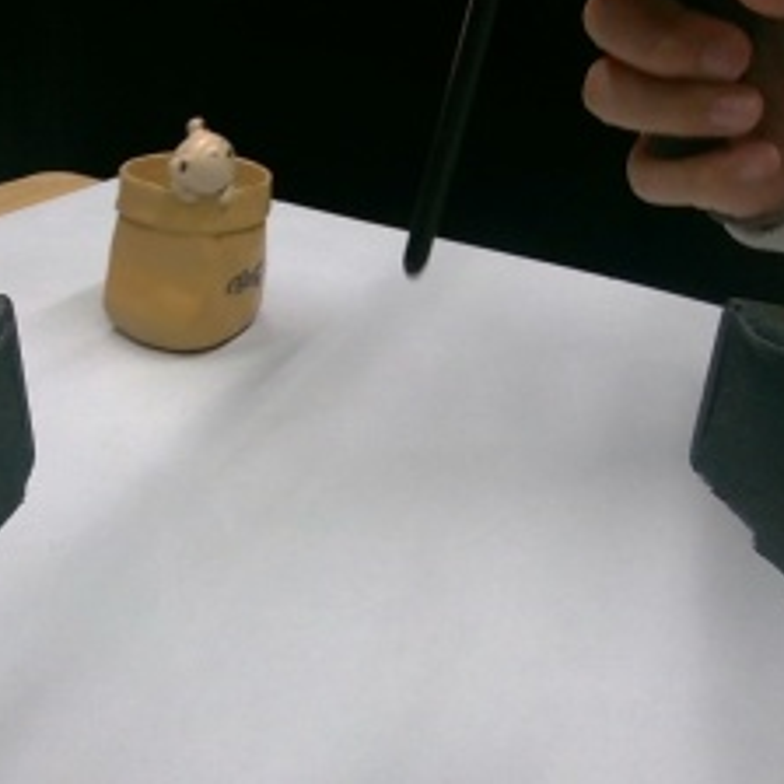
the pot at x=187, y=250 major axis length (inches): 4.1
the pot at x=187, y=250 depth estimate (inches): 13.5
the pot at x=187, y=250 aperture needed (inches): 2.8
